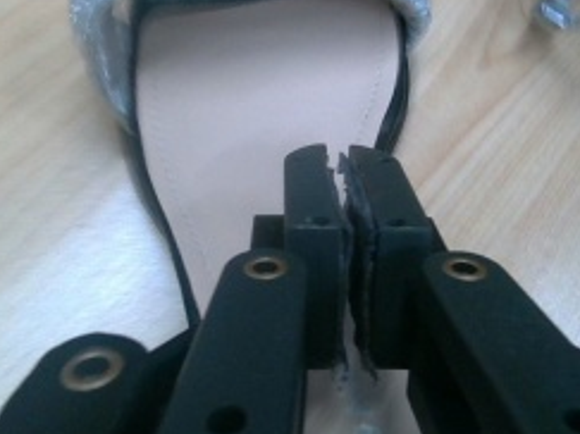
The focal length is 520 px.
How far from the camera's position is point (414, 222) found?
0.268 feet

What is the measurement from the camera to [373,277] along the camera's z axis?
0.083m

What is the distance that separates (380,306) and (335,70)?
0.078m

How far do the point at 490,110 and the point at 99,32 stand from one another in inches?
4.82

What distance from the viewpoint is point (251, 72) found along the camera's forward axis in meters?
0.132

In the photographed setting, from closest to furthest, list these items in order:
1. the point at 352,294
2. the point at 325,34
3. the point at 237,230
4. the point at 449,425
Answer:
1. the point at 449,425
2. the point at 352,294
3. the point at 237,230
4. the point at 325,34

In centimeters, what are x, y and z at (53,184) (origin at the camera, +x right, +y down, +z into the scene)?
(-6.5, -0.9, 14.4)

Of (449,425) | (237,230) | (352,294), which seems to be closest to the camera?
(449,425)

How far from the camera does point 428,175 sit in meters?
0.159

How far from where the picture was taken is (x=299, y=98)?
0.132 metres

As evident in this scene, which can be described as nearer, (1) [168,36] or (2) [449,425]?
(2) [449,425]

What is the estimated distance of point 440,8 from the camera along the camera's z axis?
183 mm

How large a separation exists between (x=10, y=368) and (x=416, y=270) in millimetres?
103

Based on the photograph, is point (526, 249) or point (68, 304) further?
point (526, 249)

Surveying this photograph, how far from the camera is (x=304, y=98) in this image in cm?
13.2

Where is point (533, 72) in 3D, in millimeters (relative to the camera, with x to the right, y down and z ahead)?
(86, -51, 178)

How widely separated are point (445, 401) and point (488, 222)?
3.76 inches

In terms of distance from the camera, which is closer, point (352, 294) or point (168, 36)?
point (352, 294)

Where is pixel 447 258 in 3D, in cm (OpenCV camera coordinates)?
(2.4, 0.6, 7.8)

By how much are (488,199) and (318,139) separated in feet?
0.204

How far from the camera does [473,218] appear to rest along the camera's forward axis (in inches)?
6.13

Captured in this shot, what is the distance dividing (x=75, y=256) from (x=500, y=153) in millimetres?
131

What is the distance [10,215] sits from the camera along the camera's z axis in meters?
0.139
